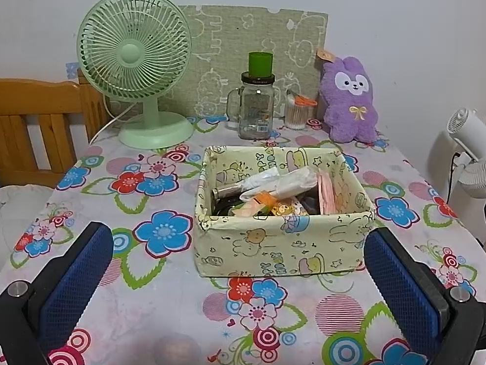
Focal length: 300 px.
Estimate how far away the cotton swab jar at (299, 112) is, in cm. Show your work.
Actual size ≈ 7.6 cm
Edge pixels: (284, 107), (312, 117)
Size in the image = √((312 - 284)² + (117 - 107)²) = 30 px
Depth = focal length × actual size / size in the image = 300 × 7.6 / 30 = 76.0 cm
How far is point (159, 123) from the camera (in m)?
0.685
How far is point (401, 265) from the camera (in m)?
0.079
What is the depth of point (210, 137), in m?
0.686
